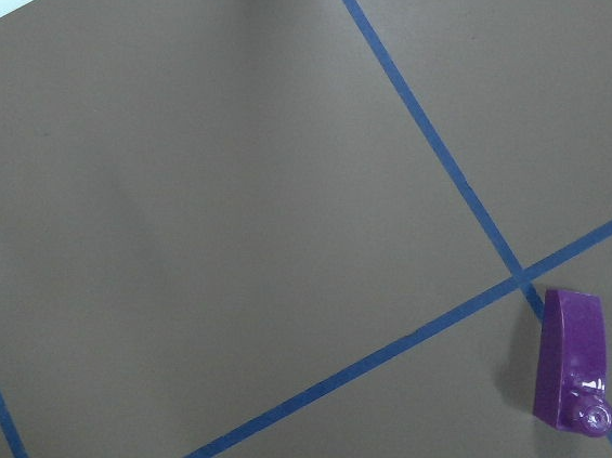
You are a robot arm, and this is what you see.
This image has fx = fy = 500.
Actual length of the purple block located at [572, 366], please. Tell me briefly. Best guess, 0.093 m.
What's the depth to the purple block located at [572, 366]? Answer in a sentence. The depth is 0.345 m.
